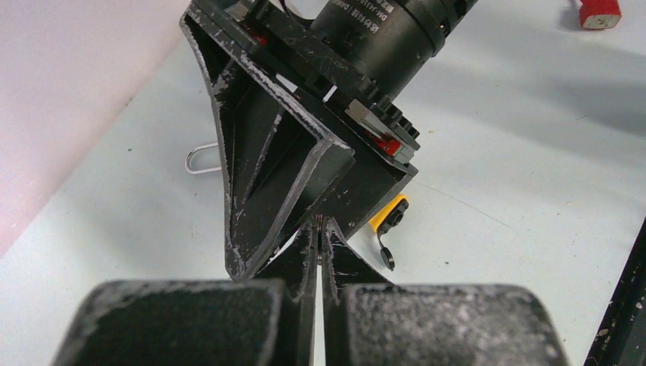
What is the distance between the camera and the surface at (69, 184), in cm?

53.4 cm.

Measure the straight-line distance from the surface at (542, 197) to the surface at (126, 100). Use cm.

64.2 cm.

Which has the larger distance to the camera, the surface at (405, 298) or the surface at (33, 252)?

The surface at (33, 252).

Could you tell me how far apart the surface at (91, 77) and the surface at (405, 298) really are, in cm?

64.2 cm.

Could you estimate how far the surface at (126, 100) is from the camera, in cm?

57.3 cm.

